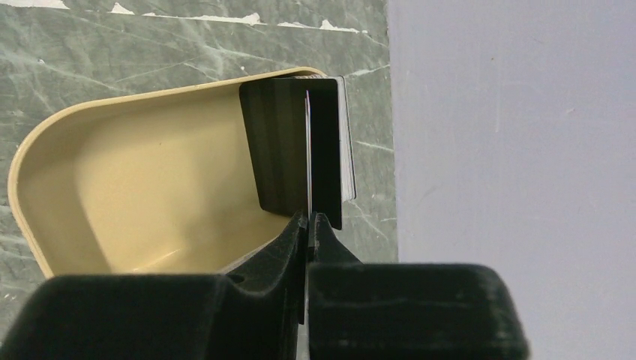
Work out how far the surface at (100, 75) is from the surface at (361, 89).
1: 21.4 cm
2: 37.0 cm
3: 63.8 cm
4: 12.4 cm
Answer: 1: 21.4 cm
Work out how far the surface at (463, 177) is from the surface at (558, 262).
1: 18.1 cm
2: 30.3 cm
3: 10.8 cm
Answer: 3: 10.8 cm
Work out how far the surface at (140, 193) is from the surface at (558, 53).
1: 55.2 cm
2: 98.7 cm
3: 30.9 cm
4: 17.3 cm
Answer: 3: 30.9 cm
